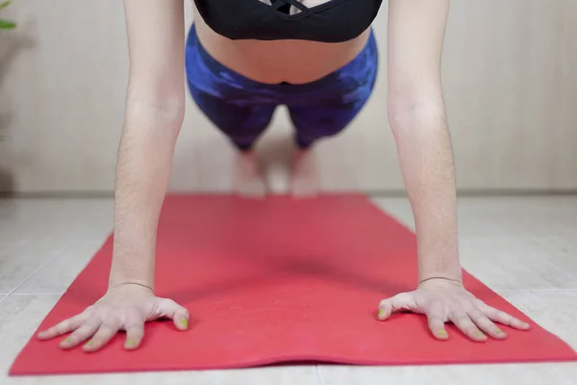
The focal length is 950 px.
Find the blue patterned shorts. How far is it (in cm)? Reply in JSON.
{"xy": [263, 99], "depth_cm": 186.2}
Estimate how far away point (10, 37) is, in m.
2.49
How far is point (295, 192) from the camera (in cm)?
237.5
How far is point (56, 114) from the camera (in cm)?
251.1
